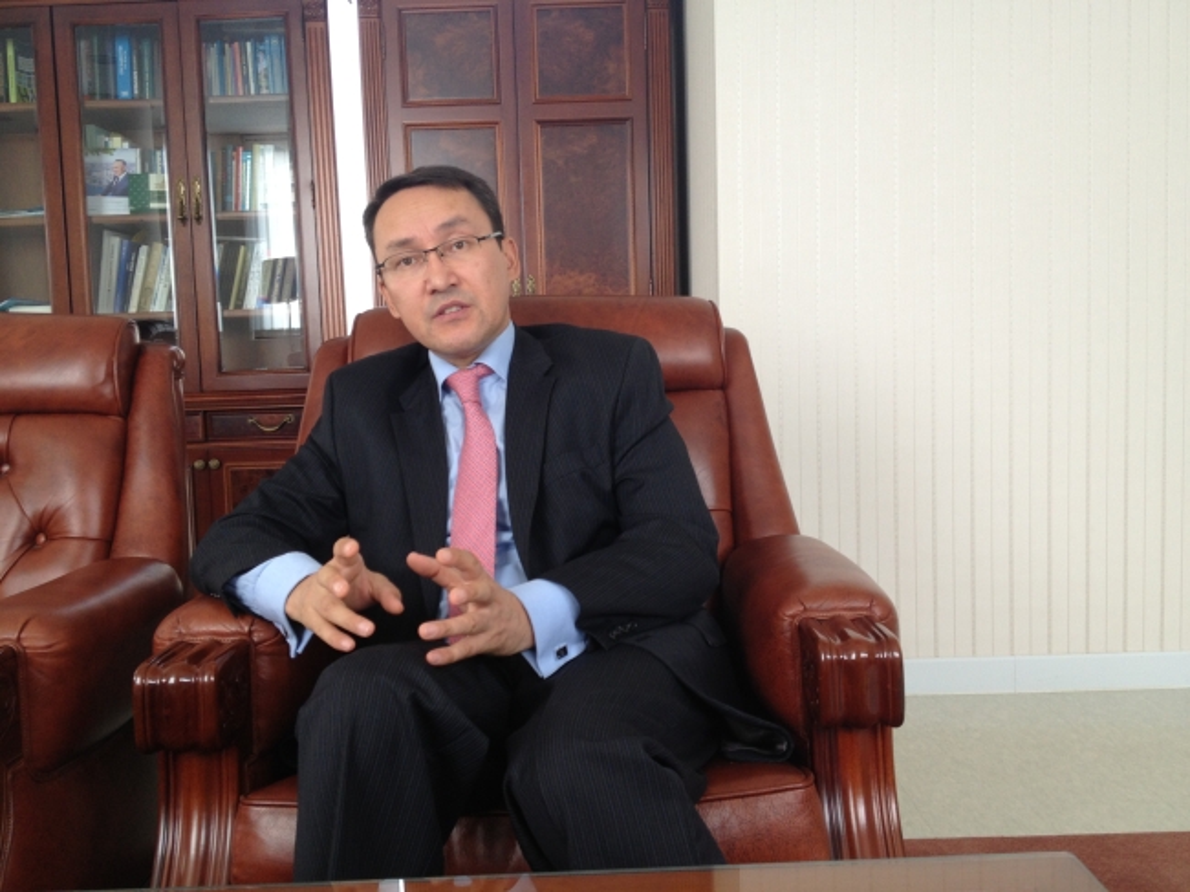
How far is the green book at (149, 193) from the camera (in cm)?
349.2
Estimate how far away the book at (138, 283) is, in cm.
350.2
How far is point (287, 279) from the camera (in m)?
3.537
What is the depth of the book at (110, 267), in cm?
349.4
